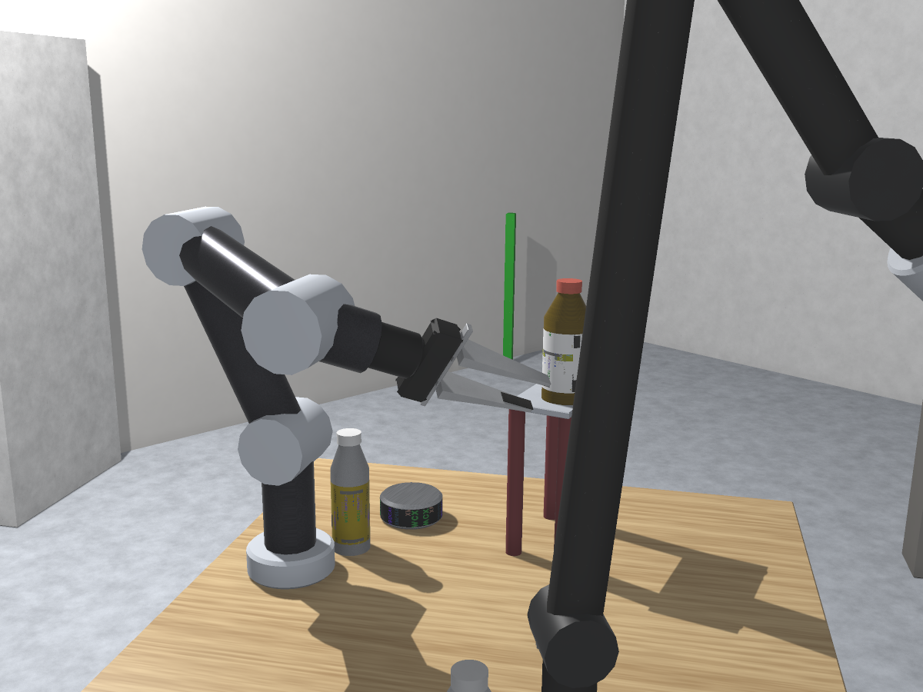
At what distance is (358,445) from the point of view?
3.833 ft

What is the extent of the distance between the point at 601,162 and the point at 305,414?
12.581ft

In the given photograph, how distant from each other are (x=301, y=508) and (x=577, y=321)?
1.271ft

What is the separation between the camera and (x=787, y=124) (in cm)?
408.7

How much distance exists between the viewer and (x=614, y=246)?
2.155ft

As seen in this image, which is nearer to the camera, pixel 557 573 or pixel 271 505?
pixel 557 573

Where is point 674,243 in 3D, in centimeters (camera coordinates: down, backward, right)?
(-49.7, -460.7, 103.2)

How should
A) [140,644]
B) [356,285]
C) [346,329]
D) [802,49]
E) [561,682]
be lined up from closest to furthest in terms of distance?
[802,49]
[561,682]
[346,329]
[140,644]
[356,285]

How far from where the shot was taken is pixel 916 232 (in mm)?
688

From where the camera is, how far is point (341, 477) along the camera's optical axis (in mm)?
1161

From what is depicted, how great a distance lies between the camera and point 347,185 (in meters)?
3.695

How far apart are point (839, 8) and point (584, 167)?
4.300 feet

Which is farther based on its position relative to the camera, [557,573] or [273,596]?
[273,596]

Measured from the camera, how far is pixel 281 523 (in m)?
1.103

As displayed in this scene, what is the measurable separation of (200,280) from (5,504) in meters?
2.016

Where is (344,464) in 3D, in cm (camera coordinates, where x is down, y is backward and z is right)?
(14.4, -116.0, -14.3)

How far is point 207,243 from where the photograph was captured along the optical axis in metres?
1.010
